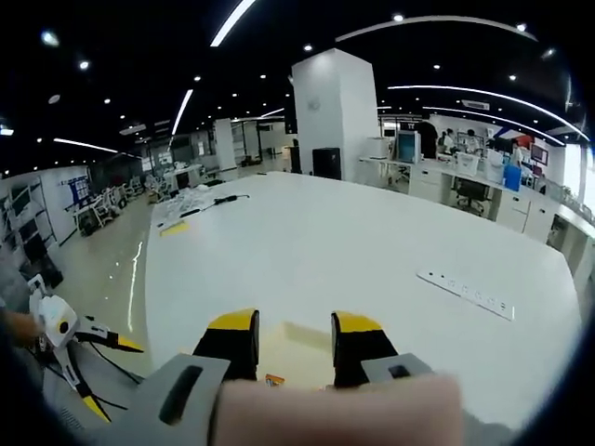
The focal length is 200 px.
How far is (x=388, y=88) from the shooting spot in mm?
3938

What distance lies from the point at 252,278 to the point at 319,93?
3.082 metres

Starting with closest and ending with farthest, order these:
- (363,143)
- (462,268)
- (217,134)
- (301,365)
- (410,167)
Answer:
(301,365)
(462,268)
(410,167)
(363,143)
(217,134)

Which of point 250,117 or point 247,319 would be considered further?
point 250,117

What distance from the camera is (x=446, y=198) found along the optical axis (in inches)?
86.24

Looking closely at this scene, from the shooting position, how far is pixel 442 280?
1.179 ft

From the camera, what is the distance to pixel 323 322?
1.066 ft

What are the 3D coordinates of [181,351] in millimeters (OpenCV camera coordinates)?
(-208, 231, 261)

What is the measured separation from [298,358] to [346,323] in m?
0.228

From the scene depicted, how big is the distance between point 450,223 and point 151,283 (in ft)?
3.457

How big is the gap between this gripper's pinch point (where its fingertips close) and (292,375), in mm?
194

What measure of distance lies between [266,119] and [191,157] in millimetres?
2949

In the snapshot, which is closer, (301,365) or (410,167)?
(301,365)

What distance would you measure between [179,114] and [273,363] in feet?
21.264

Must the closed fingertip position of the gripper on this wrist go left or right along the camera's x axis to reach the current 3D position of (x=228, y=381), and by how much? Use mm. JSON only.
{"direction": "left", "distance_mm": 34}

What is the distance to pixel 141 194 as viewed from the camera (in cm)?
560.2

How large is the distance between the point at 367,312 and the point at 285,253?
0.291 m

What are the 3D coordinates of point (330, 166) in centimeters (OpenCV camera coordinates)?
(50.3, -84.5, 269.8)

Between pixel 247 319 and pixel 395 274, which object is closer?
pixel 247 319

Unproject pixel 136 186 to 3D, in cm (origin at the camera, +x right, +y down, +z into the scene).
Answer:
(-585.9, -145.7, 538.8)

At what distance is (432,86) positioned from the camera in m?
2.942

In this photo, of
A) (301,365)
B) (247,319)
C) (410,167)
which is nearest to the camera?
(247,319)

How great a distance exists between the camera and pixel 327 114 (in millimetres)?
2627

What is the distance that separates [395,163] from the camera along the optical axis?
81.81 inches

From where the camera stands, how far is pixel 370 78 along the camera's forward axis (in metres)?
2.551

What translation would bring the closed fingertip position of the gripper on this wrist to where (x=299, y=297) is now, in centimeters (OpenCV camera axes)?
(-0.2, 9.4, 26.2)

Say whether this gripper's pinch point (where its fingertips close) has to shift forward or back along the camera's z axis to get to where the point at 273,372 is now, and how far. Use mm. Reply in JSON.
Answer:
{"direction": "forward", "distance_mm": 107}
